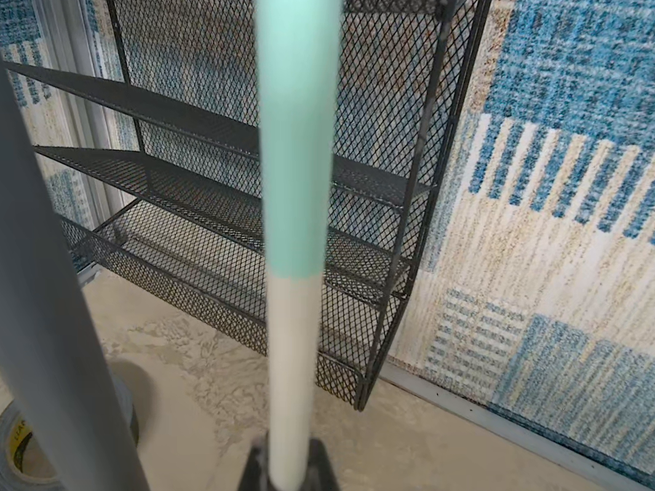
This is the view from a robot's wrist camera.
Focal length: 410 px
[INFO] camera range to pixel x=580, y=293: 35 centimeters
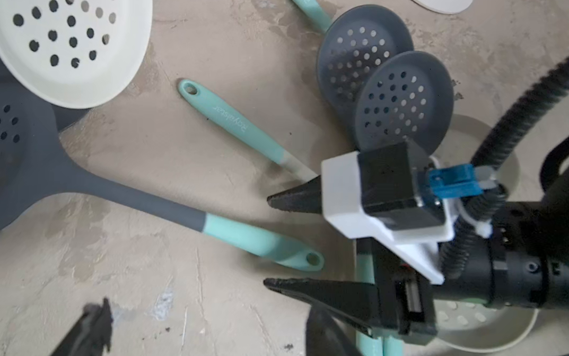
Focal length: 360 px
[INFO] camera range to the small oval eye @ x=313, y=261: 32 centimeters
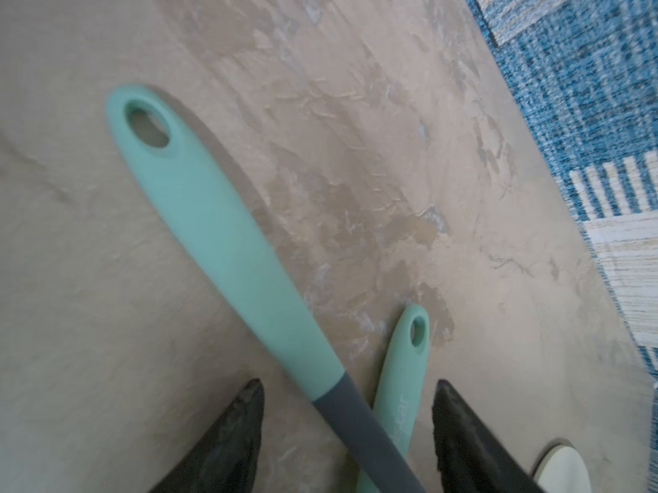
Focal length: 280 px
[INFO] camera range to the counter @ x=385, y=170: 14 centimeters
